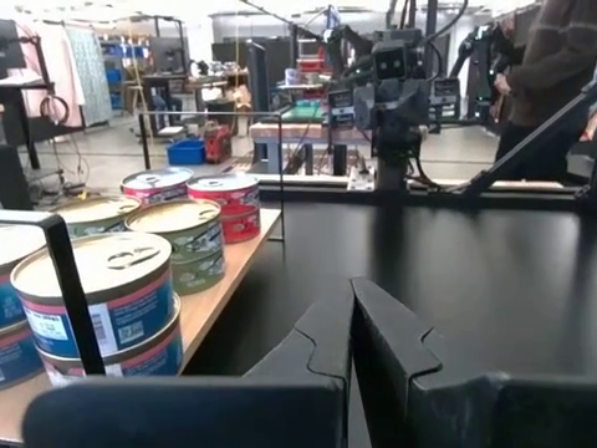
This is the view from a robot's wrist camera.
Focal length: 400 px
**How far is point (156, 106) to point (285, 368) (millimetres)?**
4462 mm.

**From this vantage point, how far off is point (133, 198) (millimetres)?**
439 mm.

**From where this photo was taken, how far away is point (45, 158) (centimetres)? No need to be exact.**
400 cm.

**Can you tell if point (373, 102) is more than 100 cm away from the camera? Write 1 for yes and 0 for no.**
0

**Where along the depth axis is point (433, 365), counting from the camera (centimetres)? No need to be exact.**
6 cm.

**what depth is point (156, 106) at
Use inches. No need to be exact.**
162 in.

